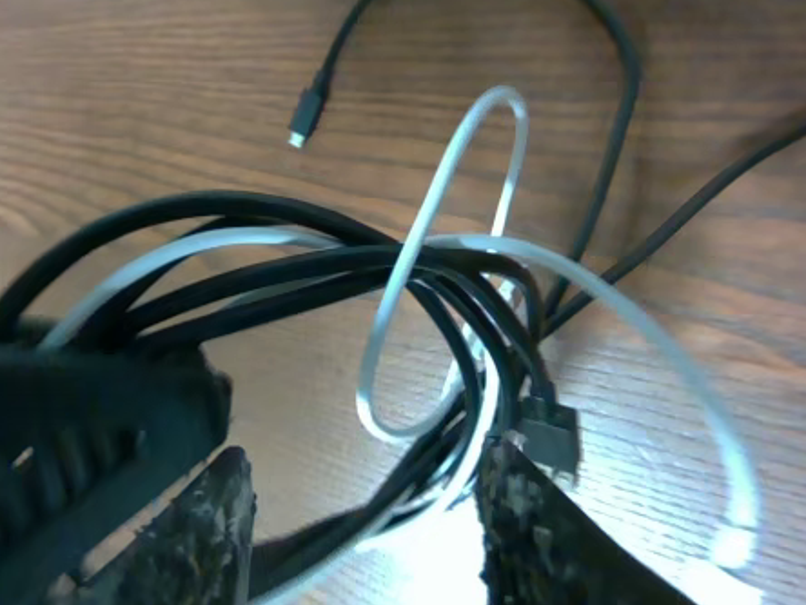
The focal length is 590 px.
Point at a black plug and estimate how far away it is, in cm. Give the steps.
Position in the image: (547, 426)
Edge pixels: (518, 431), (579, 441)
Size in pixels = √((579 - 518)² + (441 - 431)²) = 62 px
Real size ≈ 1.3 cm
Depth = focal length · real size / size in pixels = 590 · 1.3 / 62 = 12.4 cm
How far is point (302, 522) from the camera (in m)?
0.29
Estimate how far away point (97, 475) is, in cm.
9.1
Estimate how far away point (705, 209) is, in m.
0.20
